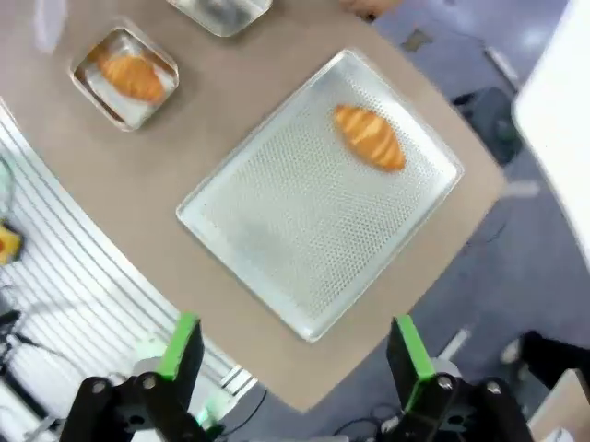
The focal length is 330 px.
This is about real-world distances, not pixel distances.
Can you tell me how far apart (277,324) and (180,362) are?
442mm

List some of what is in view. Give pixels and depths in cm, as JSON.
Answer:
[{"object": "tray", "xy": [277, 229], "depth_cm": 52.4}]

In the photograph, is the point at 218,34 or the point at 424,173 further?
the point at 424,173

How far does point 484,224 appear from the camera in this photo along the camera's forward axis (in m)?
1.544

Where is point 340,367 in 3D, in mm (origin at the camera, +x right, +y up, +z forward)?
(77, -242, 546)

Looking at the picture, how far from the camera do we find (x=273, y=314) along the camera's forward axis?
20.75 inches

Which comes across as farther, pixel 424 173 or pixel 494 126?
pixel 494 126

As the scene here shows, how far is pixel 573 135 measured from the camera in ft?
2.062

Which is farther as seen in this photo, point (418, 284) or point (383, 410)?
point (383, 410)

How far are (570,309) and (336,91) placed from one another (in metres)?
2.275

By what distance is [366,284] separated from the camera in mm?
541

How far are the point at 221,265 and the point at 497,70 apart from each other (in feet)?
6.378

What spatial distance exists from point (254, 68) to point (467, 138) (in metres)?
0.415

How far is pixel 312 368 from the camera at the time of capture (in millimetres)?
539

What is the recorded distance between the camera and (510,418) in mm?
67

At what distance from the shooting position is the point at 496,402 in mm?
73

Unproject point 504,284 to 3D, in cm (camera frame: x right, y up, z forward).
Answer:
(114.9, -30.6, 158.2)

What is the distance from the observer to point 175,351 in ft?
0.342
